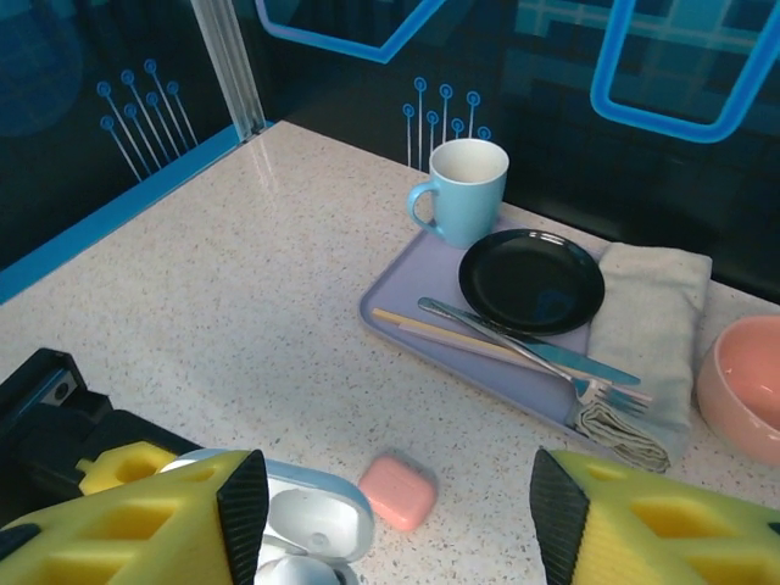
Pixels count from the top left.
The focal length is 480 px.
### If a slot were just wide enough for the black plate near x=529, y=280 to pass through, could the pink case near x=402, y=496 pass through it too?
yes

### Which would hide a smaller part of the camera image when carried close to the lens, the pink case near x=402, y=496 or the black plate near x=529, y=280?
the pink case

### If the arm reached for the image centre instead of the pink cup, which way would it need to shift to reach the pink cup, right or left?
right

